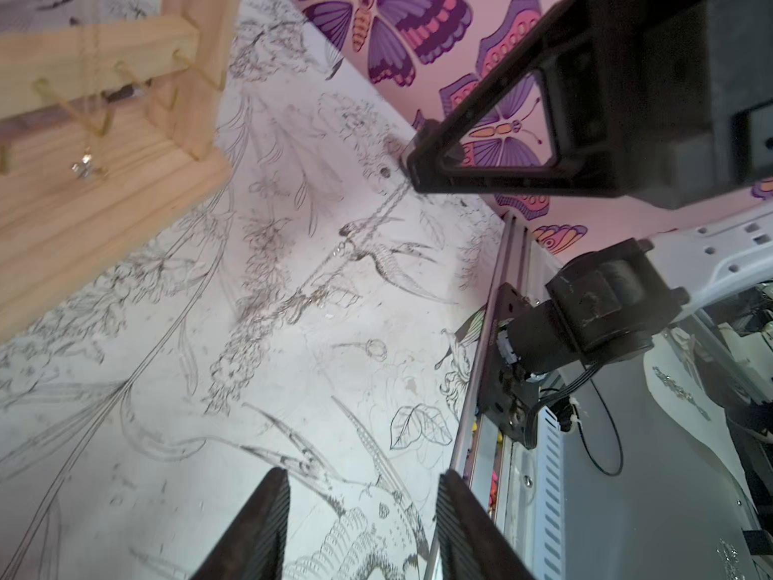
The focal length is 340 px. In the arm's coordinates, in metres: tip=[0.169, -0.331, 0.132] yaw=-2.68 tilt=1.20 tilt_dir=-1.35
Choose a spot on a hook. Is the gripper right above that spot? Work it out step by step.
Hook: at (40, 84)
Where the gripper would land: (243, 531)
Offset right in the picture ~ -0.139 m
Offset up in the picture ~ 0.132 m
Picture right, in the arm's axes = (cos(yaw), sin(yaw)) = (cos(-2.68), sin(-2.68)) = (-0.895, -0.445)
Picture up, in the arm's axes = (-sin(yaw), cos(yaw)) = (0.445, -0.895)
Move = offset right * picture right + offset up * picture up = -0.139 * (-0.895, -0.445) + 0.132 * (0.445, -0.895) = (0.183, -0.056) m
New position = tip + move = (0.169, -0.331) + (0.183, -0.056) = (0.352, -0.387) m
Distance to move = sqrt(0.183**2 + (-0.056)**2) = 0.191 m
Lined up (within 0.02 m)? 0.191 >= 0.02, so no
